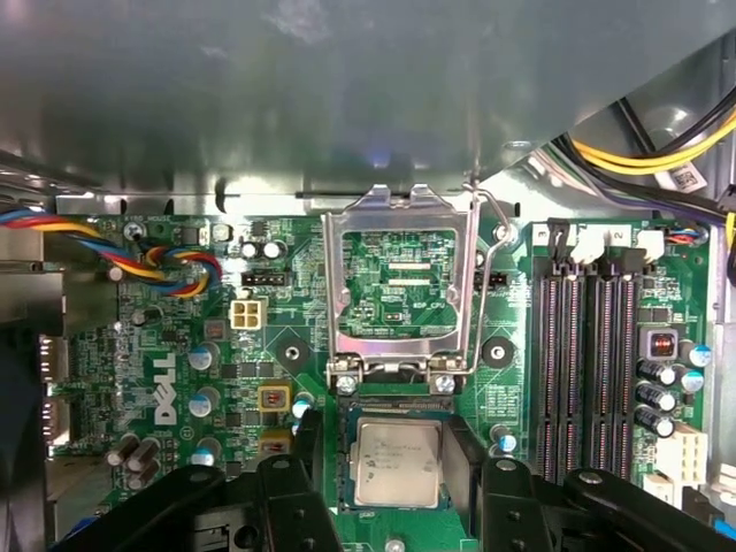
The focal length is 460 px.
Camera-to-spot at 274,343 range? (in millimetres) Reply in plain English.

Maybe 166mm.

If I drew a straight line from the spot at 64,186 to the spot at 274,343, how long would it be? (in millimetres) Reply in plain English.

Straight line: 86mm.

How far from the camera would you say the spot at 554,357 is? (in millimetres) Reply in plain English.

Approximately 165mm.

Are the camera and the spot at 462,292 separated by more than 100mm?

Yes.

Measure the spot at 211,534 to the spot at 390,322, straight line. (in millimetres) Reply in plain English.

Estimated: 91mm.

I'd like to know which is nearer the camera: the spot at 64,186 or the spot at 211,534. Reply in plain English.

The spot at 211,534 sits closer.

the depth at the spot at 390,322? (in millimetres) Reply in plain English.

Looks like 166mm.

